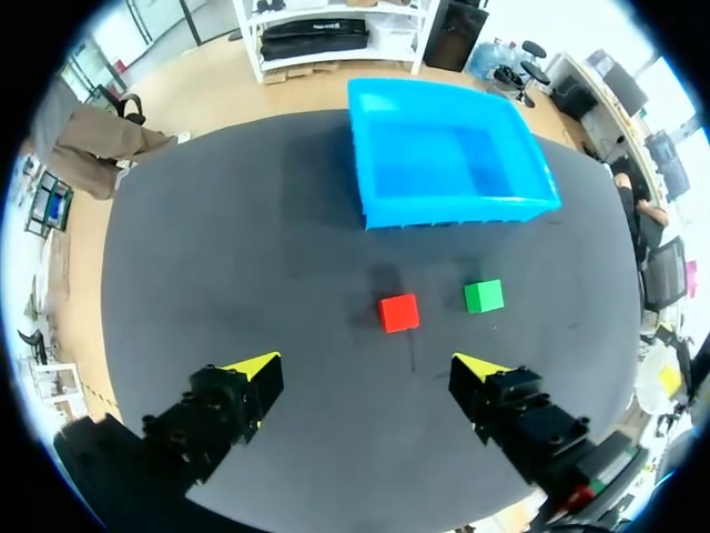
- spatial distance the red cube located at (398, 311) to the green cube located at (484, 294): 8.8 cm.
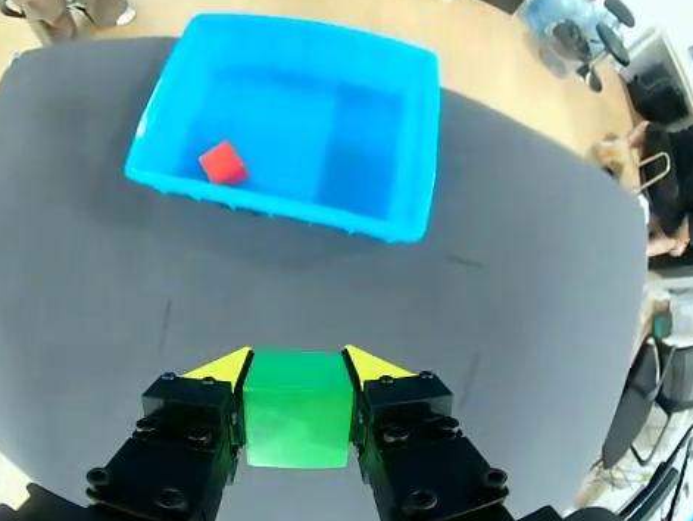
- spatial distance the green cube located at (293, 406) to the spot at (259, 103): 27.2 cm.
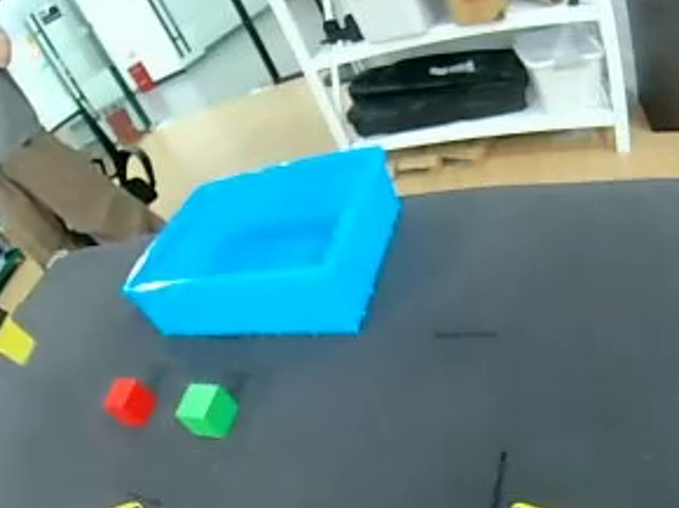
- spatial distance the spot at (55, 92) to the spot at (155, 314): 343.8 cm.
